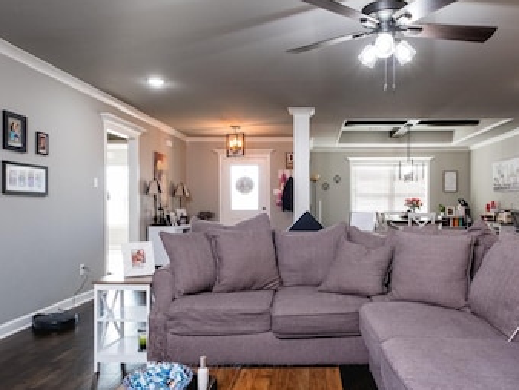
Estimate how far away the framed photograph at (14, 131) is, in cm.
388.5
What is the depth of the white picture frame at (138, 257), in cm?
305.1
